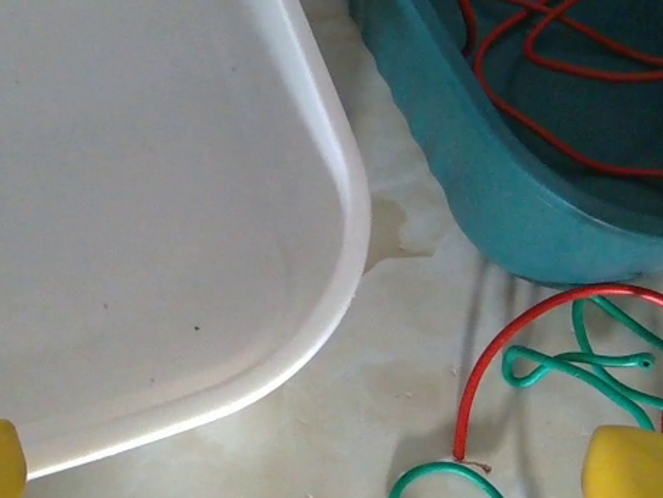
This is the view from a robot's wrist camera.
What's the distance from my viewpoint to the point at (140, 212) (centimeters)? About 19.3 centimeters
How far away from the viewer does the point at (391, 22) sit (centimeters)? About 17.8 centimeters
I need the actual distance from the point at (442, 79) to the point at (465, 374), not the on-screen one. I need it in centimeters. About 8.9 centimeters
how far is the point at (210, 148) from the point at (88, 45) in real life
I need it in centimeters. About 7.2 centimeters
